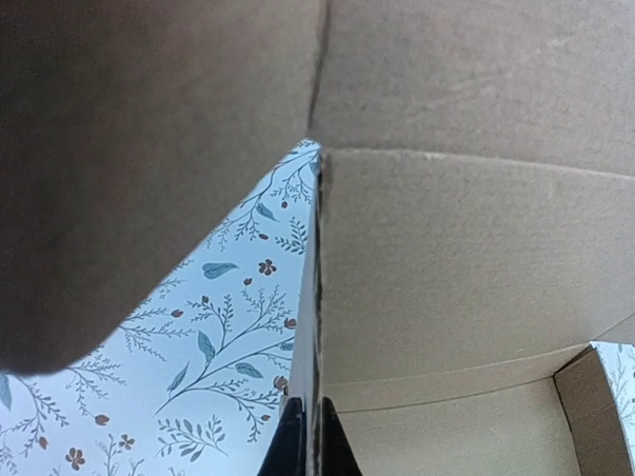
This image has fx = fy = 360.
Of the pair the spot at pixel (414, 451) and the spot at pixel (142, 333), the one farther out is the spot at pixel (142, 333).
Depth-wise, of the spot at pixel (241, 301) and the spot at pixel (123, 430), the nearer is the spot at pixel (123, 430).
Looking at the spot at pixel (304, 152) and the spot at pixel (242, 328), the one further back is the spot at pixel (304, 152).
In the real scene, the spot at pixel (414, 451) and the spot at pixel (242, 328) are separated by 17 cm, point to point.
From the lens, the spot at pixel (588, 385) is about 23 cm away.
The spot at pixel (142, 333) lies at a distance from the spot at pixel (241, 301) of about 9 cm.
